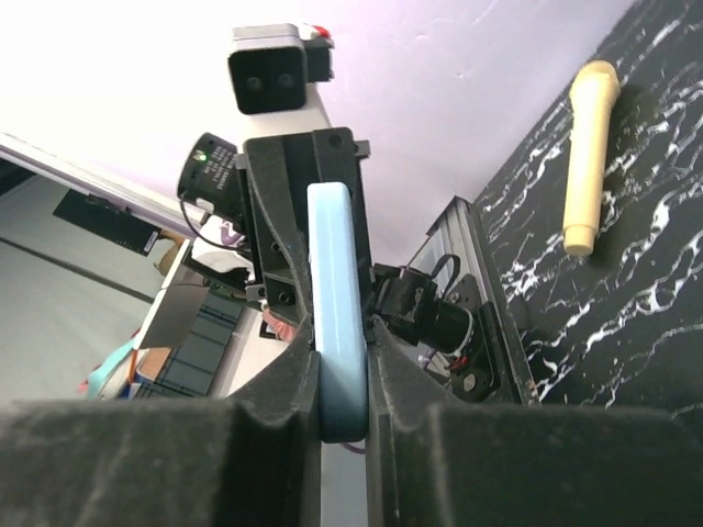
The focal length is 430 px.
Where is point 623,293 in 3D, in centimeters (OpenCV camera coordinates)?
(22.9, 2.2, 36.0)

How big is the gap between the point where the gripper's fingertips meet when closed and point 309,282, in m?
0.051

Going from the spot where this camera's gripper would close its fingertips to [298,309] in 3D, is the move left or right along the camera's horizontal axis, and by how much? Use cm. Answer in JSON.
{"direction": "left", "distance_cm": 2.8}

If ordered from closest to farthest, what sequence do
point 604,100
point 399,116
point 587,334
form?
1. point 587,334
2. point 604,100
3. point 399,116

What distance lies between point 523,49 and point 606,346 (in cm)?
46.8

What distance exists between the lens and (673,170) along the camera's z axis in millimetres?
366

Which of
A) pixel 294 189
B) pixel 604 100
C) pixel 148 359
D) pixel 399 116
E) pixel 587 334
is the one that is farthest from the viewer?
pixel 148 359

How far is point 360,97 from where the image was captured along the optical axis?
686 mm

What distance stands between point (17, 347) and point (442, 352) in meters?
3.005

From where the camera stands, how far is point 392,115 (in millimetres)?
700

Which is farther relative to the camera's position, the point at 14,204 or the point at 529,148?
the point at 14,204

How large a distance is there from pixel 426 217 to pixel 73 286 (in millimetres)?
3000

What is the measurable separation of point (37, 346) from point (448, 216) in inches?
113.42

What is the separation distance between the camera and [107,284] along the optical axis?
306.1cm

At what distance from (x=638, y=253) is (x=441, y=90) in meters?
0.415

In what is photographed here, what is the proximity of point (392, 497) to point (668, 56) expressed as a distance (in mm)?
549

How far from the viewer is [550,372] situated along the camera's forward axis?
15.60 inches

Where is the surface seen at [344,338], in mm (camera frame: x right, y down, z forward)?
(-2, 17, 103)

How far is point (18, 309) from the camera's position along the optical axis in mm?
2731

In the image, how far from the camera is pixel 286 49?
0.227 m

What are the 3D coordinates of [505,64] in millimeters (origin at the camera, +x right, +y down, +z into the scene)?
(228, -303, 635)

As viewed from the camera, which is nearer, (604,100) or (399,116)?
(604,100)

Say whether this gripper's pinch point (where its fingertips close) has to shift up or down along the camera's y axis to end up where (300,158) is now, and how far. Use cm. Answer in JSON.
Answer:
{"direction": "up", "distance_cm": 8.0}

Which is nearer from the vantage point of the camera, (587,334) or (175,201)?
(587,334)

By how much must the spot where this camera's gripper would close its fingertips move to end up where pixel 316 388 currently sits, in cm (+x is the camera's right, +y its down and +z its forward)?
(-0.6, 0.5, -6.1)

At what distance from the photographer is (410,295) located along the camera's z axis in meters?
0.491

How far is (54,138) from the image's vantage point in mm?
773
